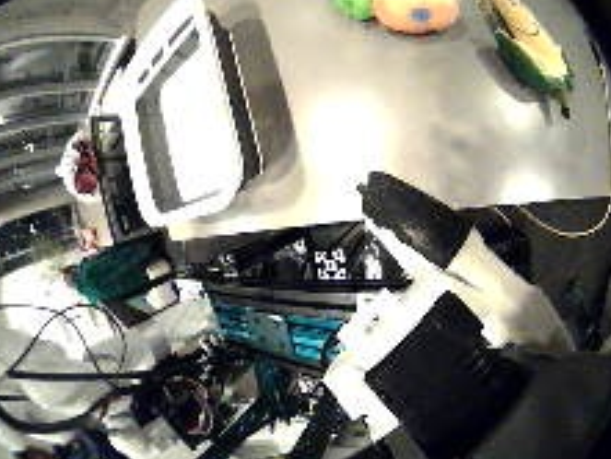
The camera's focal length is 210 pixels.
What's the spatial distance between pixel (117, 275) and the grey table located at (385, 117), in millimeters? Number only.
2229
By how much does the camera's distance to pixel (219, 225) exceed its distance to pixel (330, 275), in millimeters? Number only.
106
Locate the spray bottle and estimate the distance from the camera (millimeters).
Spray bottle not found.
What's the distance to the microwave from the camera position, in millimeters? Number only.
No microwave in this image.
